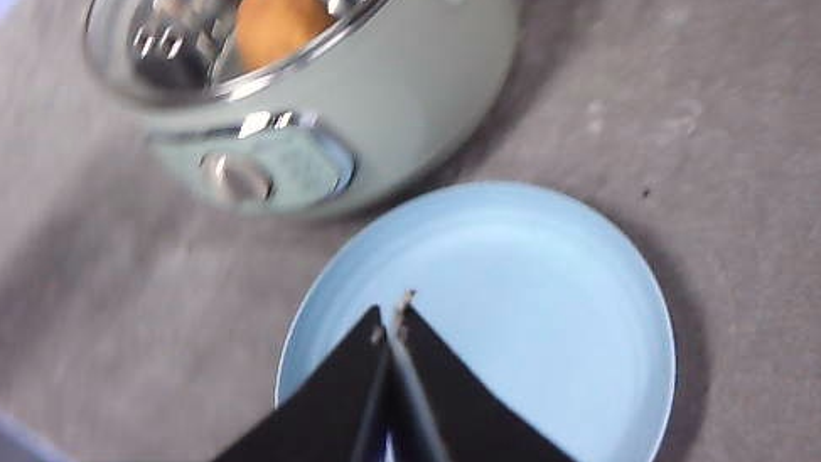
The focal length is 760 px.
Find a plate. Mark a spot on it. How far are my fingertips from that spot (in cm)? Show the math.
Where the fingertips would meet: at (390, 324), depth ~ 13.4 cm
Plate: at (530, 282), depth ~ 39.3 cm
Ahead = object depth - fingertip depth = 39.3 - 13.4 = 25.9 cm
Right of the fingertips ~ 7.2 cm
Down from the fingertips ~ 2.8 cm
Straight-line distance = sqrt(ahead**2 + right**2 + down**2) = sqrt(25.9**2 + 7.2**2 + 2.8**2) = 27.0 cm
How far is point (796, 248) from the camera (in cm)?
34.9
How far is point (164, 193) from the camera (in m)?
0.571
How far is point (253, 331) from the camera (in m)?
0.460
